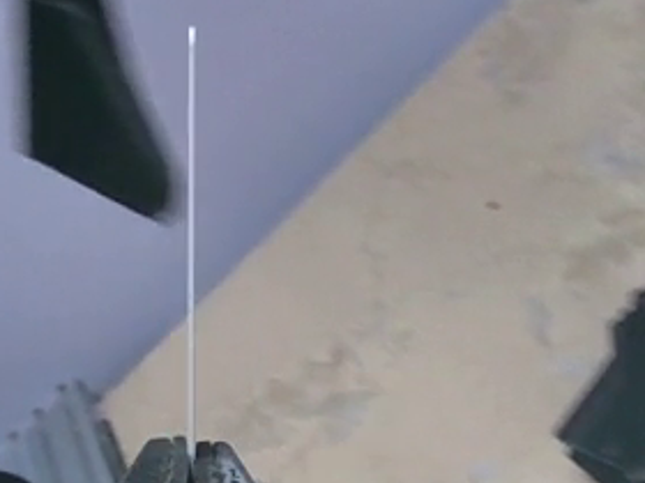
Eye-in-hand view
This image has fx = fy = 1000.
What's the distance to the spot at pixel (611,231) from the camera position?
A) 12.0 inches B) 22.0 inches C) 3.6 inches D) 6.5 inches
B

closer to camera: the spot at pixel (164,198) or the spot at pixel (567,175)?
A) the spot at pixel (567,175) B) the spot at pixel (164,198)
B

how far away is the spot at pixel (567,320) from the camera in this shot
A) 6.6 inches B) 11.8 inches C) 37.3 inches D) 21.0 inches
D

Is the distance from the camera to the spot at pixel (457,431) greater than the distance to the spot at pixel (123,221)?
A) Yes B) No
B

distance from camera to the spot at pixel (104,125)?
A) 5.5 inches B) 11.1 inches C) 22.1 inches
B

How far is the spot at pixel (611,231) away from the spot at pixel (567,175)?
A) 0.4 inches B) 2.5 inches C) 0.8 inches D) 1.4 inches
B

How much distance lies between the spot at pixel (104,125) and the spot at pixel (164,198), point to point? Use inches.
1.1 inches

